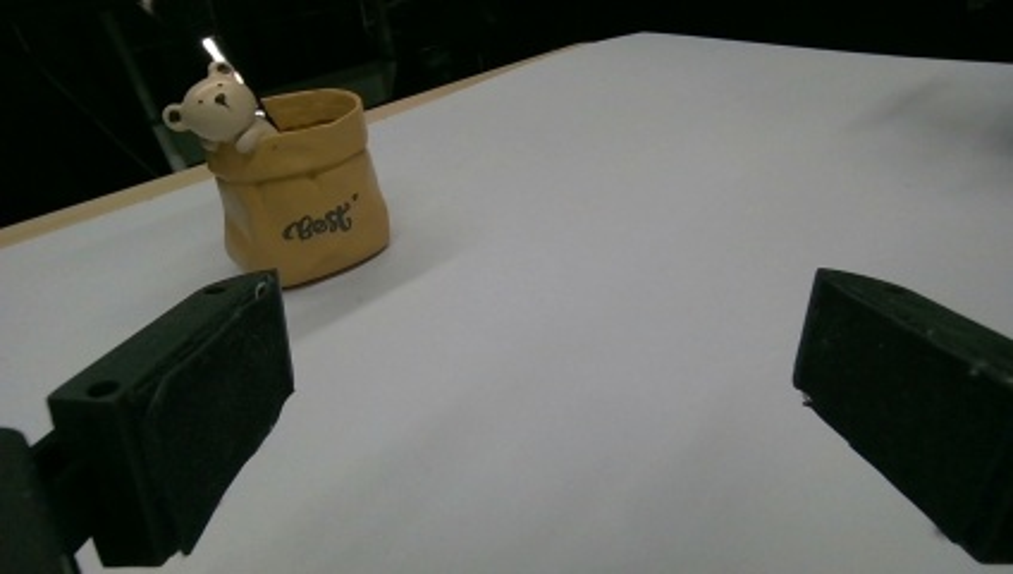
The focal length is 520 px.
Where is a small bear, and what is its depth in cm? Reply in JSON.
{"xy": [216, 113], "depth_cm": 20.6}
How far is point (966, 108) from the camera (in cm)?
38.1
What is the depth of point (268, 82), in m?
1.681
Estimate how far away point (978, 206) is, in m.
0.272
